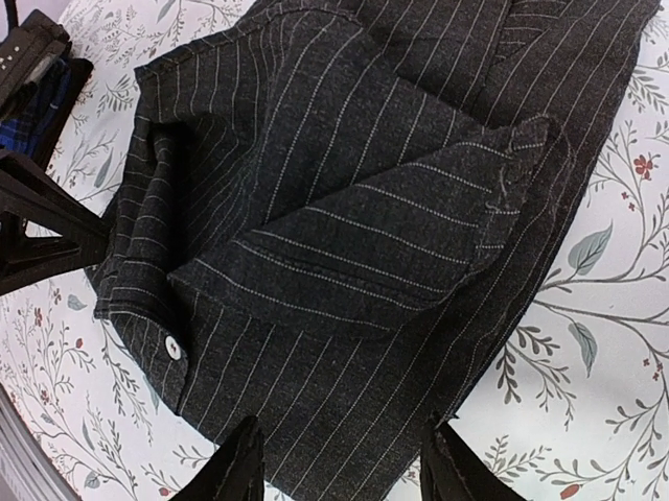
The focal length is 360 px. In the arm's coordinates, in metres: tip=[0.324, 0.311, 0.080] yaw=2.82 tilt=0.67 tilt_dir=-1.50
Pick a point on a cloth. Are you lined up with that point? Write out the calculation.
Cloth: at (324, 265)
Spot straight below the gripper: (375, 392)
Error right in the picture ≈ -0.006 m
Error up in the picture ≈ 0.049 m
Picture right, in the arm's axes = (cos(yaw), sin(yaw)) = (cos(2.82), sin(2.82)) = (-0.949, 0.316)
Picture up, in the arm's axes = (-sin(yaw), cos(yaw)) = (-0.316, -0.949)
Move = error right × picture right + error up × picture up = -0.006 × (-0.949, 0.316) + 0.049 × (-0.316, -0.949) = (-0.010, -0.048) m
New position = tip + move = (0.324, 0.311) + (-0.010, -0.048) = (0.314, 0.263) m
Length of the move = √((-0.010)² + (-0.048)²) = 0.049 m
Lined up (within 0.02 m)? 0.049 ≥ 0.02, so no
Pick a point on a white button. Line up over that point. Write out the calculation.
White button: at (175, 355)
Spot straight below the gripper: (375, 392)
Error right in the picture ≈ -0.087 m
Error up in the picture ≈ 0.014 m
Picture right, in the arm's axes = (cos(yaw), sin(yaw)) = (cos(2.82), sin(2.82)) = (-0.949, 0.316)
Picture up, in the arm's axes = (-sin(yaw), cos(yaw)) = (-0.316, -0.949)
Move = error right × picture right + error up × picture up = -0.087 × (-0.949, 0.316) + 0.014 × (-0.316, -0.949) = (0.078, -0.041) m
New position = tip + move = (0.324, 0.311) + (0.078, -0.041) = (0.402, 0.270) m
Length of the move = √(0.078² + (-0.041)²) = 0.088 m
Lined up already (within 0.02 m)? 0.088 ≥ 0.02, so no
